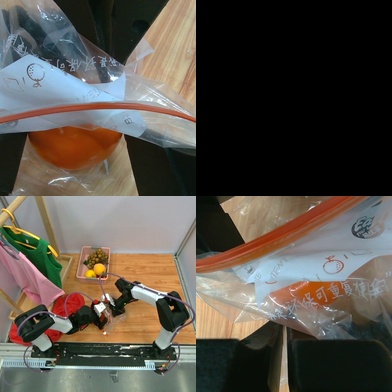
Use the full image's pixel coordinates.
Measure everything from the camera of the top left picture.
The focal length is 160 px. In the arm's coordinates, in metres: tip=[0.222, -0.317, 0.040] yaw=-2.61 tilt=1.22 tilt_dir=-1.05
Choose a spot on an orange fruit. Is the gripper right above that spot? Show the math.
Orange fruit: pixel (75, 149)
Where the gripper would land: (76, 119)
Gap right in the picture ≈ -0.001 m
Gap up in the picture ≈ -0.028 m
Picture right, in the arm's axes = (cos(yaw), sin(yaw)) = (cos(-2.61), sin(-2.61)) = (-0.862, -0.507)
Picture up, in the arm's axes = (-sin(yaw), cos(yaw)) = (0.507, -0.862)
Move = gap right × picture right + gap up × picture up = -0.001 × (-0.862, -0.507) + (-0.028) × (0.507, -0.862) = (-0.013, 0.025) m
Target = tip + move = (0.222, -0.317) + (-0.013, 0.025) = (0.209, -0.292) m
Distance to move = √((-0.013)² + 0.025²) = 0.028 m
Lined up (within 0.02 m)? 0.028 ≥ 0.02, so no
